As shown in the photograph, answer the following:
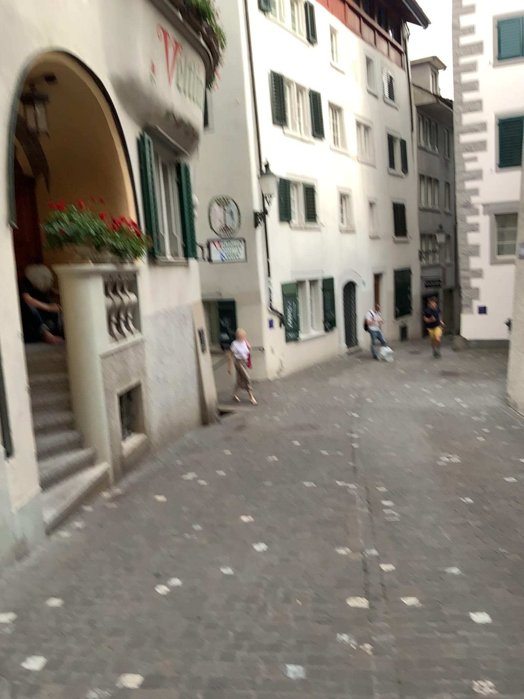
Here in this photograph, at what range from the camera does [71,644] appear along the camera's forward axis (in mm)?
2918

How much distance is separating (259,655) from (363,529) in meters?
1.85

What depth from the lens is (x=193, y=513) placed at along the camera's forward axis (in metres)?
5.00

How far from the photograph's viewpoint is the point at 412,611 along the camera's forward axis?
3201 millimetres

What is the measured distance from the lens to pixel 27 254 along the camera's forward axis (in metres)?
4.93

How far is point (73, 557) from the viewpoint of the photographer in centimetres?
408

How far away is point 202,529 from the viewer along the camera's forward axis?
15.1ft

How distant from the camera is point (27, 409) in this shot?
171 inches

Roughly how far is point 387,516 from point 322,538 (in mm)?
679

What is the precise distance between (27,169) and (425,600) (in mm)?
4315

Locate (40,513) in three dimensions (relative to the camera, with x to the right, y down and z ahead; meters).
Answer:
(-1.73, 1.29, 4.55)

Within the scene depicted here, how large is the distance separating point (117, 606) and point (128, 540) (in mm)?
1077

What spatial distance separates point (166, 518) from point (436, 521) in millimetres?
2181

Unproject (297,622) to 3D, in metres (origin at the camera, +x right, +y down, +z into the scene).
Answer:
(0.18, 1.48, 3.13)

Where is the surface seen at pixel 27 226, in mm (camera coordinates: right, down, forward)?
(-1951, -999, 4832)

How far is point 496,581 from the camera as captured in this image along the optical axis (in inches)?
137

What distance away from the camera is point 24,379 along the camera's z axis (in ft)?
14.4
